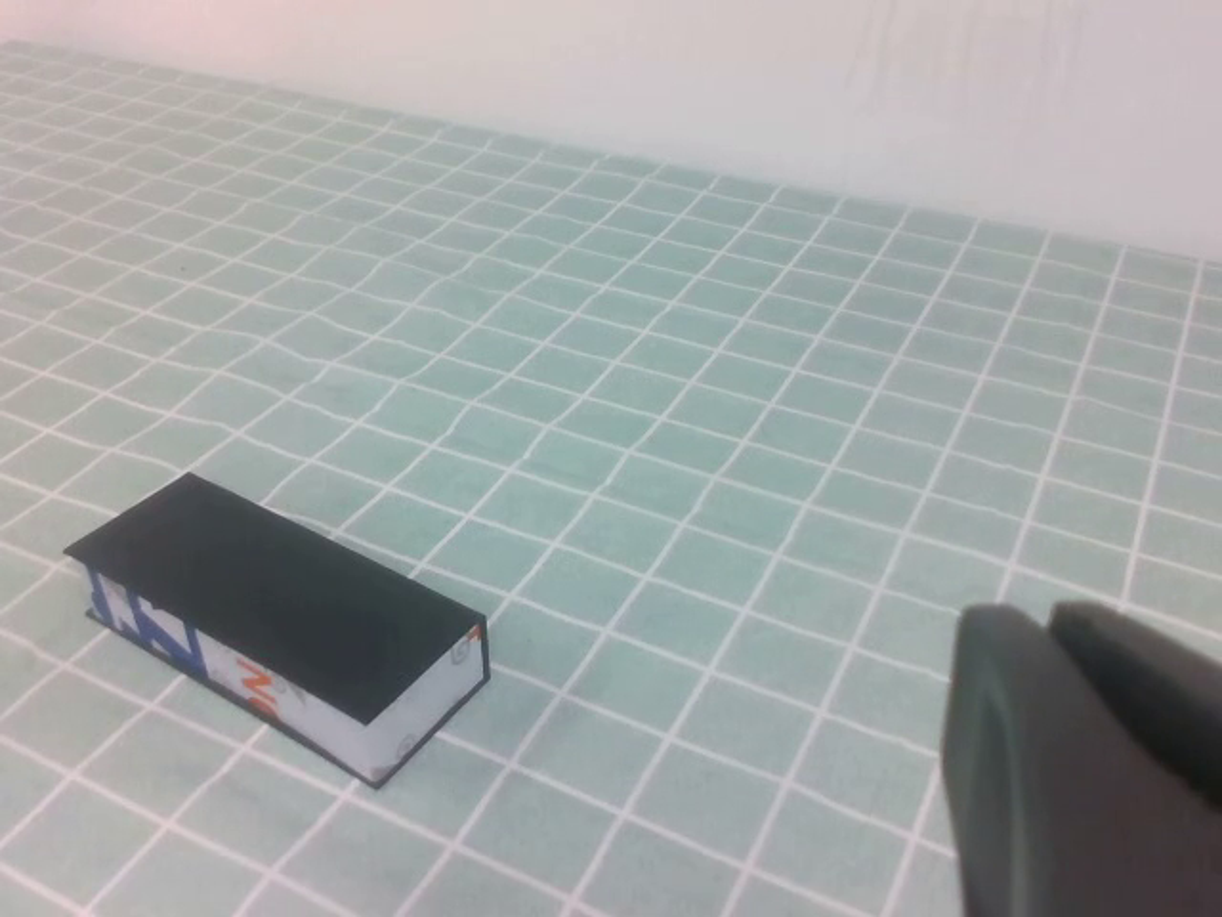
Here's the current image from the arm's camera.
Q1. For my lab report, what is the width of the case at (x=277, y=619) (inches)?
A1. 2.9 inches.

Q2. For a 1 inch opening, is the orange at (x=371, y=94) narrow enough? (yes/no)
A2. I can't spot any orange.

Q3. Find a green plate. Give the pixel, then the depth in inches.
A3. I can't spot any green plate.

